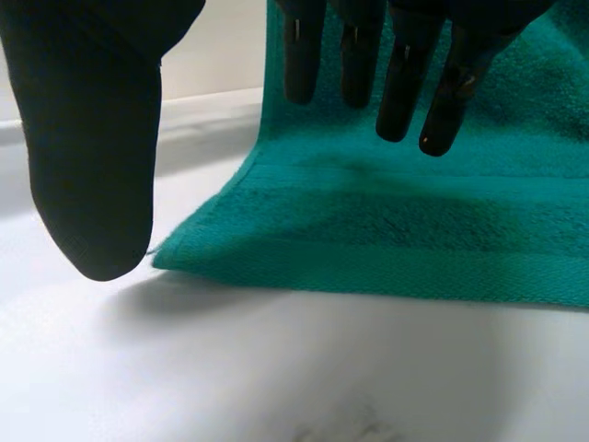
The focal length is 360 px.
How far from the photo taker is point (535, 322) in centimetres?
12.2

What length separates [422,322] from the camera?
124 millimetres

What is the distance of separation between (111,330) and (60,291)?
1.45 inches

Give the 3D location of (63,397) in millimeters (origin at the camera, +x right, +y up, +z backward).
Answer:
(-69, -54, -109)

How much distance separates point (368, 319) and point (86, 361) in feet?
0.314

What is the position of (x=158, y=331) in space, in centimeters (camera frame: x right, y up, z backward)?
(-4.7, -4.0, -12.7)

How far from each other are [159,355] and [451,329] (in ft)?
0.320

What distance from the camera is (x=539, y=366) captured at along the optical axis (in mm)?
108

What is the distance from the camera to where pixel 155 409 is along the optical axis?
0.104 m

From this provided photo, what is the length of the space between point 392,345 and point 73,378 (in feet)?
0.336

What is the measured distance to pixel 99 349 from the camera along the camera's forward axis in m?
0.122

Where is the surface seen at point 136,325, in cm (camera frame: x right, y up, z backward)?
(-5.6, -3.9, -13.0)

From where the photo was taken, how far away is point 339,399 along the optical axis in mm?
103

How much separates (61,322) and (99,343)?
22 millimetres

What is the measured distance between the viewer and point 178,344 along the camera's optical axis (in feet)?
0.400

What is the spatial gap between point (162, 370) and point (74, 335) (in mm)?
40

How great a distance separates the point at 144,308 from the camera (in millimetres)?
136

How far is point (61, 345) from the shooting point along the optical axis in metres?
0.124
